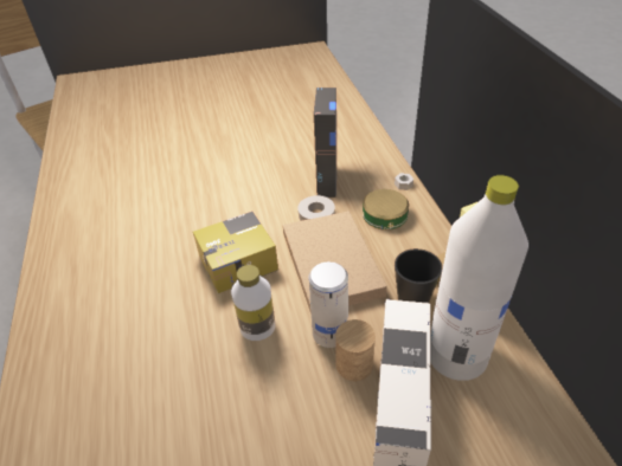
distance the can at pixel (385,209) to the bottle at pixel (478,282) = 371 millimetres.
the can at pixel (385,209) depth value = 931 millimetres.
camera-to-bottle at pixel (478,282) distance = 577 millimetres.
farther item, the box at pixel (337,247) vs the surface at (8,324) = The surface at (8,324).
farther of the surface at (402,415) and the surface at (301,393) = The surface at (301,393).
lens-to-surface at (332,329) distance = 728 millimetres.
larger camera distance the surface at (441,305) or the surface at (357,282) = The surface at (357,282).
